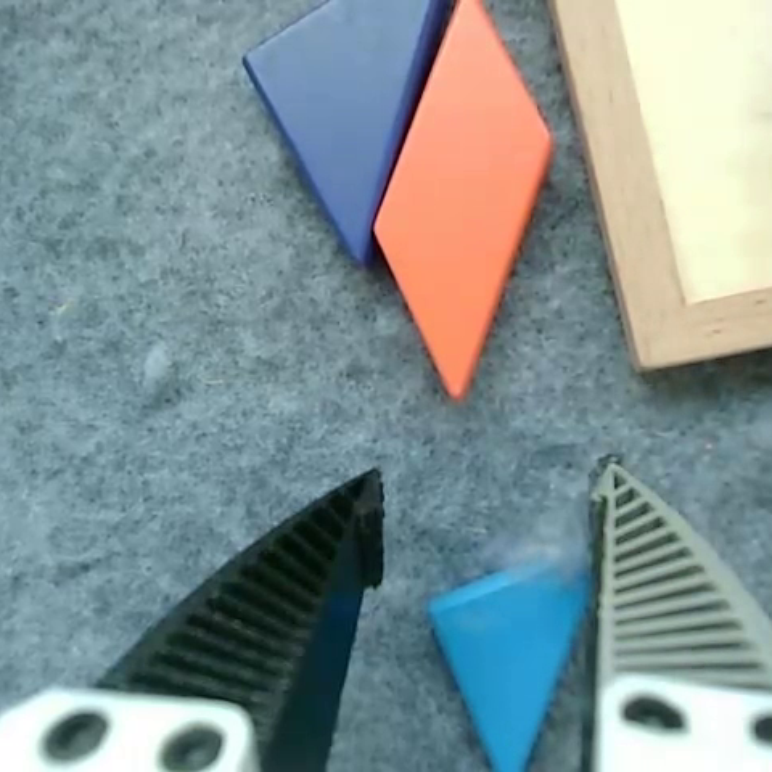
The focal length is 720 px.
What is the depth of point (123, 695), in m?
0.077
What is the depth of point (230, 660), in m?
0.085
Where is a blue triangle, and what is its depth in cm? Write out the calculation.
Location: (338, 79)
Opposite edges: (256, 86), (405, 132)
Size in pixels = √((405 − 256)² + (132 − 86)²) = 156 px
Physical size ≈ 2.9 cm
Depth = focal length × physical size / size in pixels = 720 × 2.9 / 156 = 13.4 cm
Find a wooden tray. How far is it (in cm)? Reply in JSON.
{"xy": [753, 237], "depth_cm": 12.3}
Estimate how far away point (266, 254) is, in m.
0.139
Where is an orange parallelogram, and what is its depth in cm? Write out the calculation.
Location: (457, 208)
Opposite edges: (394, 172), (527, 221)
Size in pixels = √((527 − 394)² + (221 − 172)²) = 142 px
Physical size ≈ 2.5 cm
Depth = focal length × physical size / size in pixels = 720 × 2.5 / 142 = 12.7 cm
